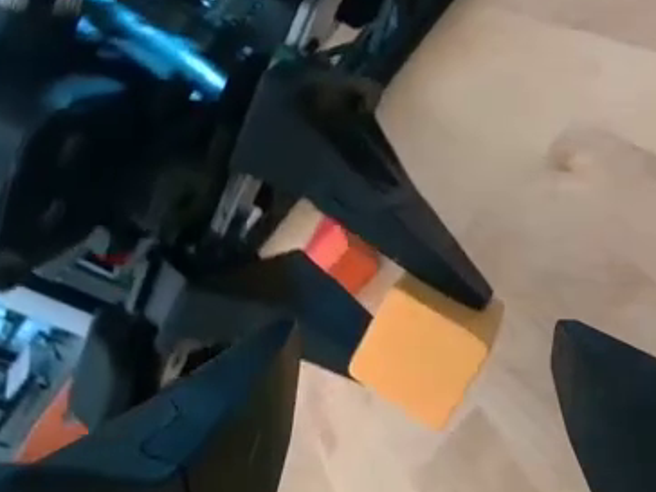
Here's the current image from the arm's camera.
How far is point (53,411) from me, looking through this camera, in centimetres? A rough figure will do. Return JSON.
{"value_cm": 51}
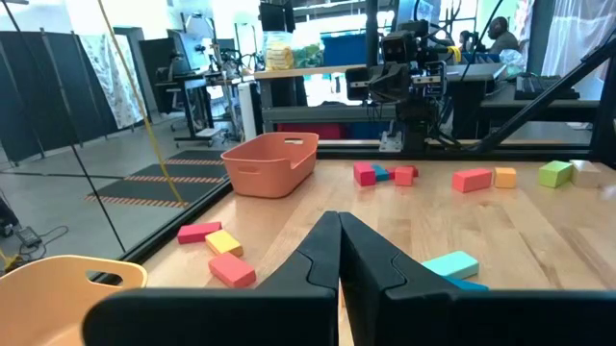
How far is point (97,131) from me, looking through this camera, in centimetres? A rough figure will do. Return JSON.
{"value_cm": 475}
